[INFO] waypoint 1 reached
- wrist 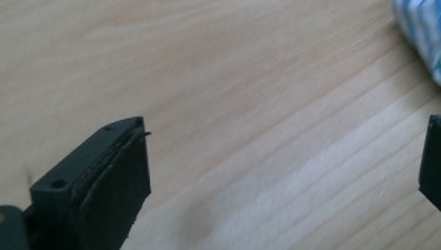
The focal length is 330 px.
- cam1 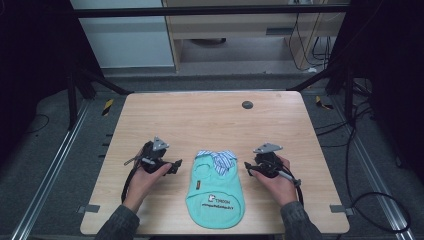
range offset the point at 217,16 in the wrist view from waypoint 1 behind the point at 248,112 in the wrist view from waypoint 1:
0.028 m
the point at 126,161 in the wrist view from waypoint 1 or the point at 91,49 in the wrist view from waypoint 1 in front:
The point at 126,161 in the wrist view from waypoint 1
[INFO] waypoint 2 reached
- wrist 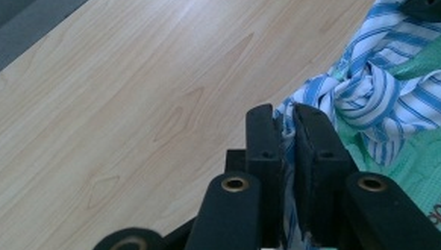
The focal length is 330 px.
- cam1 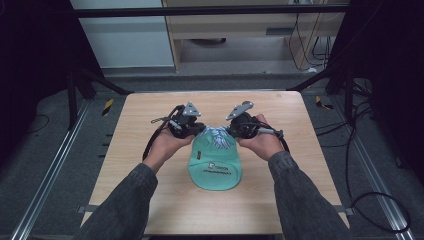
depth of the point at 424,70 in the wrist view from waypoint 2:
0.132 m
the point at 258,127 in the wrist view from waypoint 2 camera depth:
0.089 m
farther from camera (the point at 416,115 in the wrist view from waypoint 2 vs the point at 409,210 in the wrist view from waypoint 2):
The point at 416,115 in the wrist view from waypoint 2
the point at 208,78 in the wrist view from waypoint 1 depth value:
0.163 m
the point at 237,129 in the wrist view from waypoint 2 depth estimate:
0.262 m
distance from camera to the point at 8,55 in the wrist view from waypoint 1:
0.186 m
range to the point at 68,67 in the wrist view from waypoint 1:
0.177 m
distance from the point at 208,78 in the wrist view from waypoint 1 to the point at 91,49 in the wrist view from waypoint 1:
0.067 m
